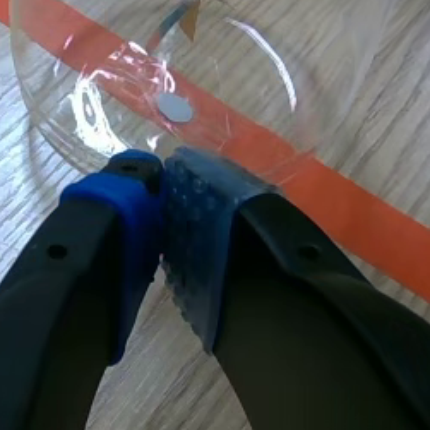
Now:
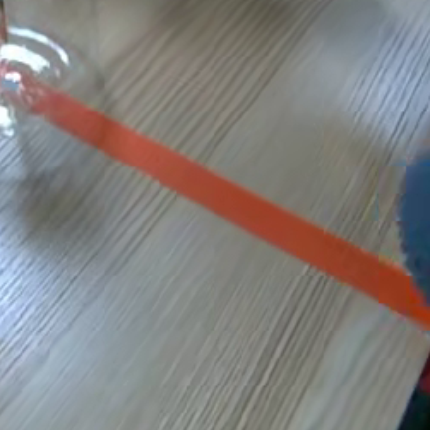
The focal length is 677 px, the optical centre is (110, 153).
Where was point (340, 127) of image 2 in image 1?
out of view
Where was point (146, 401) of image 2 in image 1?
out of view
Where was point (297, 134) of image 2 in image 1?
out of view
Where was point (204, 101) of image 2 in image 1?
out of view
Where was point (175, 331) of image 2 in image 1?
out of view
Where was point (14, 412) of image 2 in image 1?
out of view
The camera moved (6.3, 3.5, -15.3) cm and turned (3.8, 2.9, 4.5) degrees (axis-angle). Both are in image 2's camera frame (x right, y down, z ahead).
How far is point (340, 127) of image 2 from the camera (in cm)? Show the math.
Same point in image 1: out of view, so can't triangulate
Estimated depth ≈ 34.3 cm
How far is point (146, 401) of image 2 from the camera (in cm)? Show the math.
Same point in image 1: out of view, so can't triangulate
Estimated depth ≈ 25.8 cm
